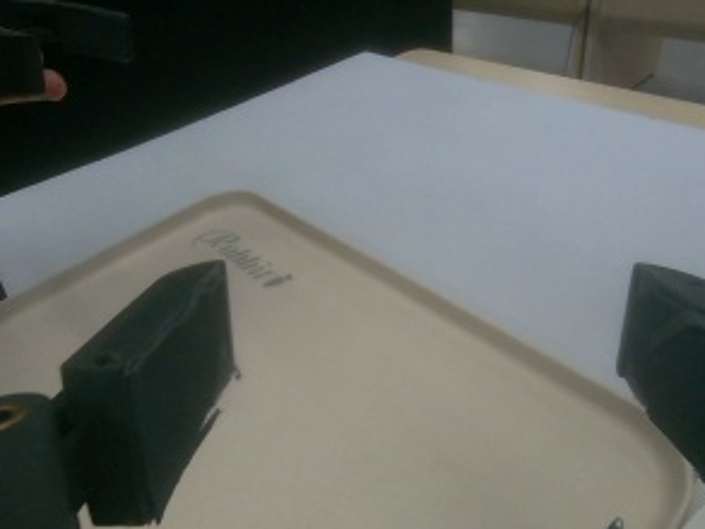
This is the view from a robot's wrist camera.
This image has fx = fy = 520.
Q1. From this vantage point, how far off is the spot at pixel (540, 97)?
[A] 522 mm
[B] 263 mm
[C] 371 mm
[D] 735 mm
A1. A

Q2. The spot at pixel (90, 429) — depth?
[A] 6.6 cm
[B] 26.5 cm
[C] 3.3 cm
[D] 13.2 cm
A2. A

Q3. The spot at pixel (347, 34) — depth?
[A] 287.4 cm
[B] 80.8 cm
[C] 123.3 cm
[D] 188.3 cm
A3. C

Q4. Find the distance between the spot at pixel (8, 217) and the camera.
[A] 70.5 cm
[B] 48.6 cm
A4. B

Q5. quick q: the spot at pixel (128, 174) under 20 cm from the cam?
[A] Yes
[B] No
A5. B

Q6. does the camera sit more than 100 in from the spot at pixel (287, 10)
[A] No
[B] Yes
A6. A

